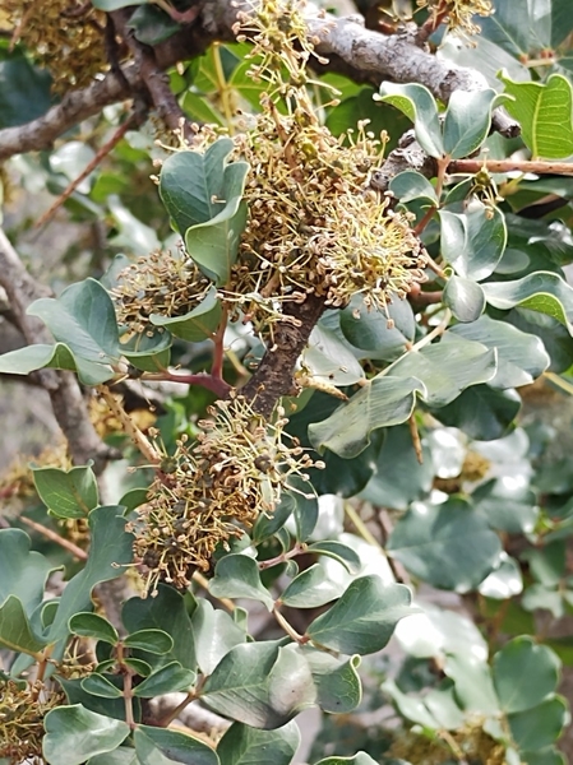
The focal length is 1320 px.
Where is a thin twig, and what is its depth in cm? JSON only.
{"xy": [87, 170], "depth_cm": 72.1}
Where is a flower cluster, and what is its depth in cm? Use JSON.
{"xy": [212, 491], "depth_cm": 49.4}
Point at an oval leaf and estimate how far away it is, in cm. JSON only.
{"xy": [446, 545], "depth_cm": 81.2}
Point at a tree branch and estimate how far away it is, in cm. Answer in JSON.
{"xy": [283, 355], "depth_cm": 51.8}
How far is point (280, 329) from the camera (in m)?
0.511
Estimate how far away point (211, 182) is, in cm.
50.8
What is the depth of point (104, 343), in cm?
52.9
